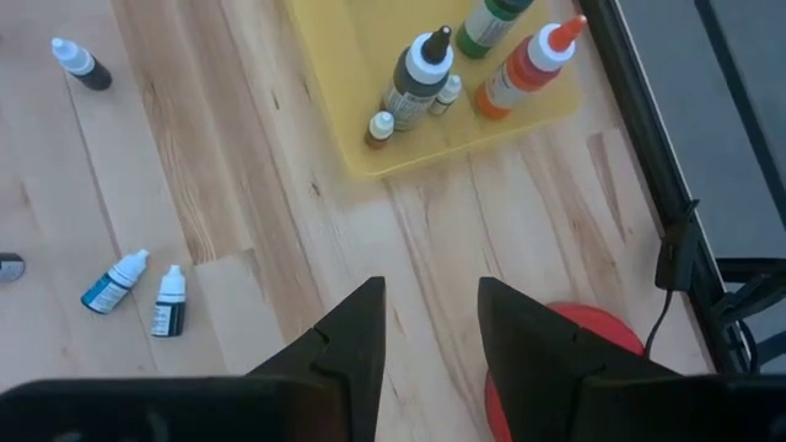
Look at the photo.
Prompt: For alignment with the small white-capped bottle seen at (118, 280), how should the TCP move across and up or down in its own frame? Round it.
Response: left 20 centimeters, then down 7 centimeters

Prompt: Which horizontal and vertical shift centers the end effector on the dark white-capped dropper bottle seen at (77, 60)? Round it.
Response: left 22 centimeters, then up 6 centimeters

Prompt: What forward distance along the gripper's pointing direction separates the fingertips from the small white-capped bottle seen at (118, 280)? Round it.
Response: 14 centimeters

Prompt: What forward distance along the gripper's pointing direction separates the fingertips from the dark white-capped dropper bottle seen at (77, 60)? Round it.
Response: 18 centimeters

